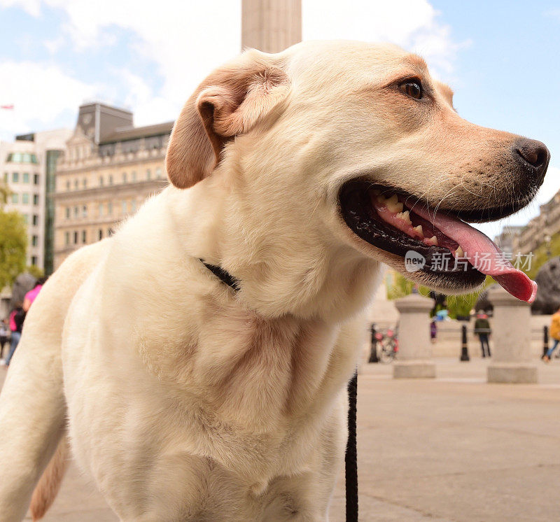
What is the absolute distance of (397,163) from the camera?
7.23 ft

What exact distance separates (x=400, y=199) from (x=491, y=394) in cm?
897

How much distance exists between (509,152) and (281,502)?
4.20 ft

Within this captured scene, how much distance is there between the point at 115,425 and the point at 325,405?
0.66m

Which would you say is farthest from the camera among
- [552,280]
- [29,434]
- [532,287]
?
[552,280]

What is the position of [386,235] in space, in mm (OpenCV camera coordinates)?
(316, -76, 2199)

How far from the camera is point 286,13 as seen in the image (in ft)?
54.3

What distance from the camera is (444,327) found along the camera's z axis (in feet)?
95.2

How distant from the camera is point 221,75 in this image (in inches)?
90.8

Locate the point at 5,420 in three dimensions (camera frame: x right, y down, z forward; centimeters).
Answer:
(-104, 60, 279)

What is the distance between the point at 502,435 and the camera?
21.3 feet

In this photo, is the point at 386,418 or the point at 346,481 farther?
the point at 386,418

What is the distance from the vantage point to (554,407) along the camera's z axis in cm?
888

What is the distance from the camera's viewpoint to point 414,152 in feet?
7.29

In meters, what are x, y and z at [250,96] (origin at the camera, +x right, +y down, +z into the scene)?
(-0.09, -0.51, 2.28)

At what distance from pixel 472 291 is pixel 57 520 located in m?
2.80

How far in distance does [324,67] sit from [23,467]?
1784 mm

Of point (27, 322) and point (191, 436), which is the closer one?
point (191, 436)

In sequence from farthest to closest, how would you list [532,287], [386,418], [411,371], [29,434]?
[411,371] > [386,418] > [29,434] > [532,287]

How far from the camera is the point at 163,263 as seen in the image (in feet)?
7.56

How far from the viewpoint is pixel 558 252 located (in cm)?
6309

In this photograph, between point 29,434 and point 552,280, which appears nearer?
point 29,434

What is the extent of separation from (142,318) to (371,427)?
17.3 ft
